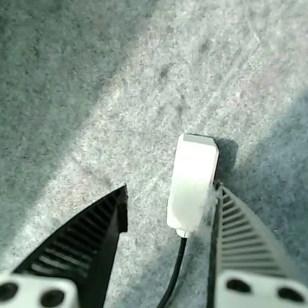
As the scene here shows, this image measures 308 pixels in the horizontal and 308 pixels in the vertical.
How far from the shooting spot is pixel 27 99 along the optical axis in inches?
6.88

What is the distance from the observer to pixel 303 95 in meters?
0.16

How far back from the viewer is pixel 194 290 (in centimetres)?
19.4

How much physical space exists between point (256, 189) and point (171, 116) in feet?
0.22

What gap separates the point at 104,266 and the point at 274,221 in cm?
12.0

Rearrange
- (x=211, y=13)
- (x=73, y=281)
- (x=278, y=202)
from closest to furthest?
(x=73, y=281) < (x=211, y=13) < (x=278, y=202)

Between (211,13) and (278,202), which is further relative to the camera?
(278,202)

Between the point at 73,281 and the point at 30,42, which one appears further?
the point at 30,42

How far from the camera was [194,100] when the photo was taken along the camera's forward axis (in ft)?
0.55

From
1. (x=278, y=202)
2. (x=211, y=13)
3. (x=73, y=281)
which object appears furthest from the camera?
(x=278, y=202)

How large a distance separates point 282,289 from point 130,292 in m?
0.15

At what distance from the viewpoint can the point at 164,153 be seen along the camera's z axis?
0.577ft

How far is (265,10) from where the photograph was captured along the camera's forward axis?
0.506 ft

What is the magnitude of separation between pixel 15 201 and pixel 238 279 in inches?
6.35

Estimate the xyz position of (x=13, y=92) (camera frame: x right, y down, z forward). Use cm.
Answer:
(-8.6, -3.8, 17.5)

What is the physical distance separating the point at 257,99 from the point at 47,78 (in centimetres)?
12.2

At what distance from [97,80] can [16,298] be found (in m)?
0.13

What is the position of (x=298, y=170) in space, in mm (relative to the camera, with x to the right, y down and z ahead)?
(83, 9, 172)

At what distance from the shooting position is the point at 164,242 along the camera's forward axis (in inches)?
7.41

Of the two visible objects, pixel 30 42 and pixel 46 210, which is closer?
pixel 30 42

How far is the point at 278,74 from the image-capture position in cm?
16.0

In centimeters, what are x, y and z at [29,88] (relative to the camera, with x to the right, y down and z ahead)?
(-7.5, -4.0, 17.3)

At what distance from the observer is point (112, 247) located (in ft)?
0.37
